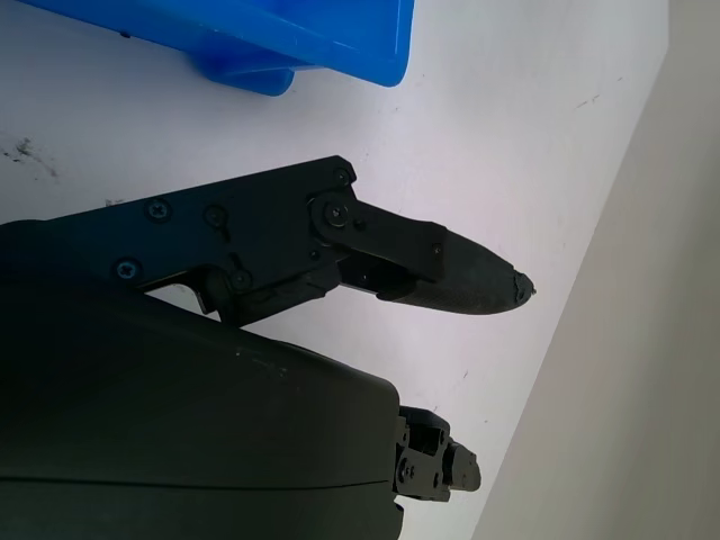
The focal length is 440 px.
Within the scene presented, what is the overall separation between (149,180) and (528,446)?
0.56 m

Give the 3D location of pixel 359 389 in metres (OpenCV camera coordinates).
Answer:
(-0.002, 0.024, 0.089)

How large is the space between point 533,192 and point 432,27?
0.744ft

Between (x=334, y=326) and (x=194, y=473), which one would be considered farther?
(x=334, y=326)

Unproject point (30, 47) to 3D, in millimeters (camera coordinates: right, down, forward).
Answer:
(-102, -68, 133)

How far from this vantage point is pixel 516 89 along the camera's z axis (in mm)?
384

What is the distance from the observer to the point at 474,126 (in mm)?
341

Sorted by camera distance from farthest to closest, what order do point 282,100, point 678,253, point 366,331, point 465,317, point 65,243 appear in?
point 678,253
point 465,317
point 366,331
point 282,100
point 65,243

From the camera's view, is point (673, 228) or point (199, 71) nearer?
point (199, 71)

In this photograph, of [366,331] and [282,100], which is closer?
[282,100]

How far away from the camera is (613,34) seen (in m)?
0.56

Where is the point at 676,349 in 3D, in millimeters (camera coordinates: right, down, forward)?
(471, 120, 672)

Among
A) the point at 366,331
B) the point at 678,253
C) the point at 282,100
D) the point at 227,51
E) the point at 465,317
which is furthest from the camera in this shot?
the point at 678,253

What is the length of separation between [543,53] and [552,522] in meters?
0.59

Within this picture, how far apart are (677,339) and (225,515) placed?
79.0cm

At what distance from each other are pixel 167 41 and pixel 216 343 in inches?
5.30

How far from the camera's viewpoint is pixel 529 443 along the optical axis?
0.56 metres

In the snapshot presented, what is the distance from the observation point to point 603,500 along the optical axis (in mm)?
624

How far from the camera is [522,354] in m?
0.51

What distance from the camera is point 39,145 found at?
13.8 cm

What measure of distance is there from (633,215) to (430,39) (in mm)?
587

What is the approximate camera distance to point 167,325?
6.2 centimetres

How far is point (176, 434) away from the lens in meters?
0.06
